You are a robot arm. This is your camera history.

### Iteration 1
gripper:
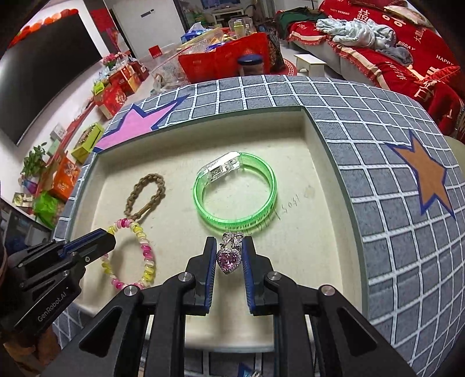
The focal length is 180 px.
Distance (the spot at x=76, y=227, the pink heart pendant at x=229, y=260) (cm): 20.2
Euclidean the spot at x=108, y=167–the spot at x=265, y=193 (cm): 23.1

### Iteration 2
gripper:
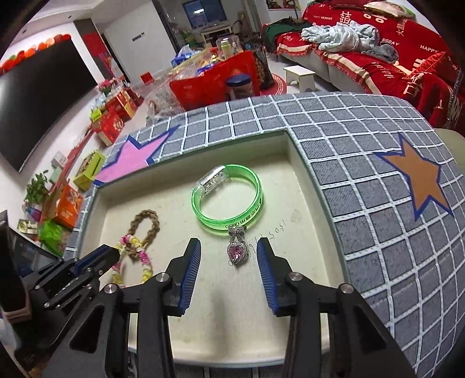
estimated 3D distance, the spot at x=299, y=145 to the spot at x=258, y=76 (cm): 62.2
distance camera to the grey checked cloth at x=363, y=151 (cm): 18.0
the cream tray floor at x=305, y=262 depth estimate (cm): 13.7
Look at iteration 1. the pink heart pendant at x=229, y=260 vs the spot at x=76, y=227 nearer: pink heart pendant at x=229, y=260
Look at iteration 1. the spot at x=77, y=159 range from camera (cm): 125.8
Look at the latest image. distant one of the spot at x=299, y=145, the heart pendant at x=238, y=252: spot at x=299, y=145
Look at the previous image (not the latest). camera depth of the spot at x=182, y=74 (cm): 56.8
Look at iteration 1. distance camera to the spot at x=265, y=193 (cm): 16.1
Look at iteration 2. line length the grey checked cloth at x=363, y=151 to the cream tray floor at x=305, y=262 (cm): 16.8
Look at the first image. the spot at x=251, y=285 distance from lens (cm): 7.3
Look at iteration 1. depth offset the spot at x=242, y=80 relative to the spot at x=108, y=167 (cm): 4.9
